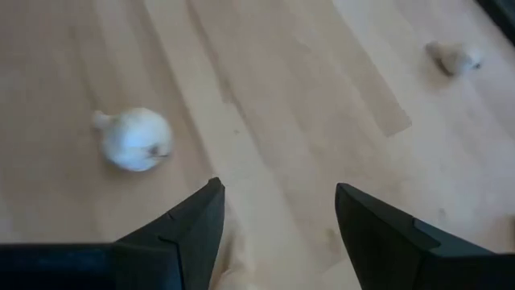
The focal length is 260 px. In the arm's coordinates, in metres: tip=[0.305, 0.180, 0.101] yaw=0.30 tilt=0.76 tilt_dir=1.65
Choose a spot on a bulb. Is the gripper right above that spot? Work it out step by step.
Bulb: pixel (133, 140)
Spot straight below the gripper: (243, 218)
Gap right in the image ≈ -0.083 m
Gap up in the image ≈ 0.043 m
Image right, in the arm's axes = (cos(yaw), sin(yaw)) = (cos(0.30), sin(0.30)) = (0.955, 0.296)
Image up, in the arm's axes = (-sin(yaw), cos(yaw)) = (-0.296, 0.955)
Move = gap right × image right + gap up × image up = -0.083 × (0.955, 0.296) + 0.043 × (-0.296, 0.955) = (-0.092, 0.016) m
Goal = tip + move = (0.305, 0.180) + (-0.092, 0.016) = (0.213, 0.196) m
Length of the move = √((-0.092)² + 0.016²) = 0.093 m
Lined up (within 0.02 m)? 0.093 ≥ 0.02, so no
